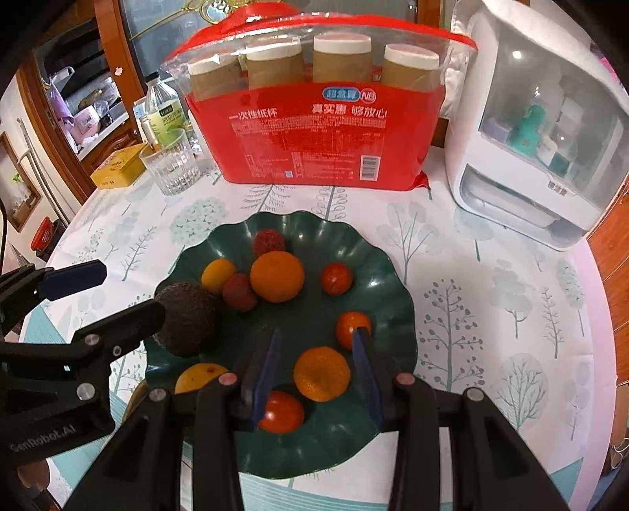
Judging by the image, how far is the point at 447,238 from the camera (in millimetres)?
248

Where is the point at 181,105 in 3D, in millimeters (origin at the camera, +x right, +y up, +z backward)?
(-268, 329, -339)

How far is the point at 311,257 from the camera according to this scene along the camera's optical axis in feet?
0.759

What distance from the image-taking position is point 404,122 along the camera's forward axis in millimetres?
194

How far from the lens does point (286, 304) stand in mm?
210

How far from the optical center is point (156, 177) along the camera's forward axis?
0.304 meters

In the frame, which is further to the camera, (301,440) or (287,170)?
(287,170)

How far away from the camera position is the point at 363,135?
220 mm

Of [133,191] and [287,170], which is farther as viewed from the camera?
[133,191]

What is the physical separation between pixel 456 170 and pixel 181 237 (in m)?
0.355

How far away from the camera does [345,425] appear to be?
14.6 cm

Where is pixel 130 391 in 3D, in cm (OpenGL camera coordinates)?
(-19.5, -12.8, -17.3)

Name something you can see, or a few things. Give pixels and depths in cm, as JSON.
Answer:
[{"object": "small orange", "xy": [321, 374], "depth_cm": 15.0}, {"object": "red cup pack", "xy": [315, 130], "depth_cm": 22.3}]

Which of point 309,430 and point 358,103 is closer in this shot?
point 309,430

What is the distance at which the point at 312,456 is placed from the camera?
133mm

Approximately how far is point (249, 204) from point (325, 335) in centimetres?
19.5

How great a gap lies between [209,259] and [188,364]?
0.353ft

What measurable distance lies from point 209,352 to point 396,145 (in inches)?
10.97
